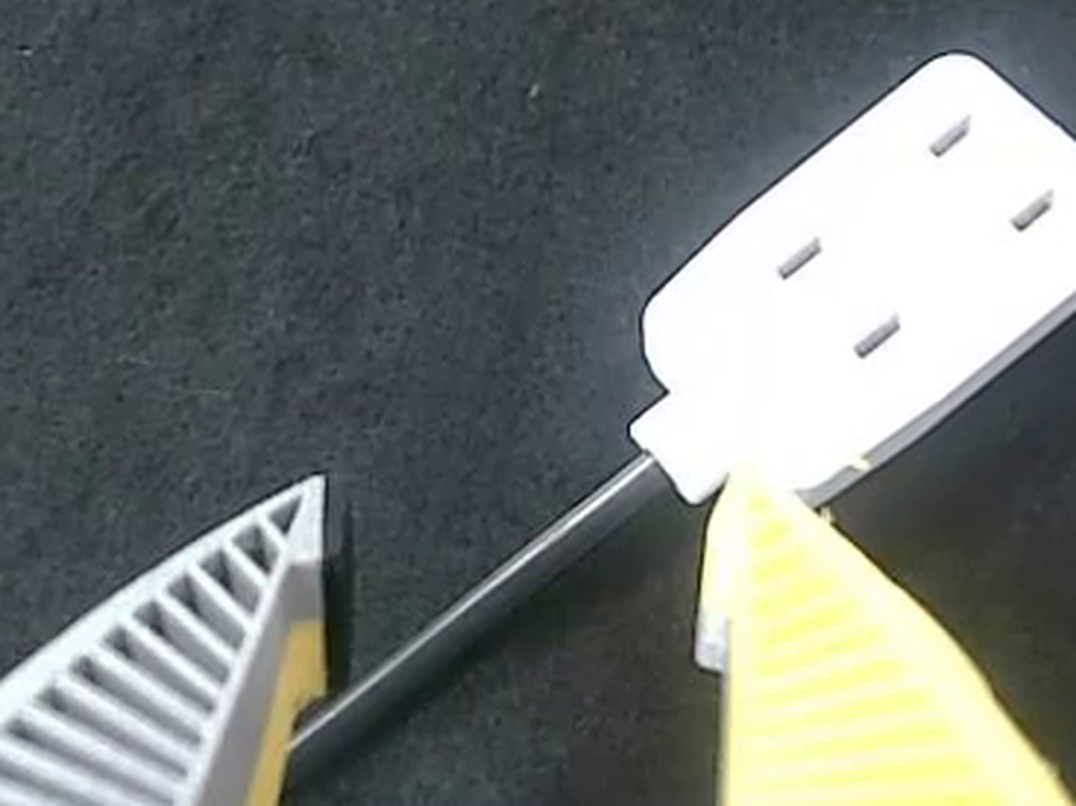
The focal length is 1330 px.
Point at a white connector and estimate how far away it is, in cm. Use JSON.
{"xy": [910, 262], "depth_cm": 14.3}
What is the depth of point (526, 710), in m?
0.155
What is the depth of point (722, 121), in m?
0.174
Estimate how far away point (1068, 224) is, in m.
0.141
